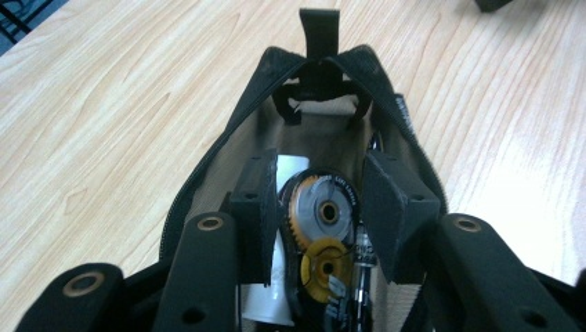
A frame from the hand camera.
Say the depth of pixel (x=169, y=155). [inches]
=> about 8.4 inches
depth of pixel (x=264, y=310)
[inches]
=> about 4.4 inches
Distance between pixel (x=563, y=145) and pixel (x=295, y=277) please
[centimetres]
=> about 18.2 centimetres
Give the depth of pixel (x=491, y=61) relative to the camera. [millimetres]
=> about 212 millimetres
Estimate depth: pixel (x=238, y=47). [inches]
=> about 9.9 inches
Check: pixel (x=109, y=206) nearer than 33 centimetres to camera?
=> yes
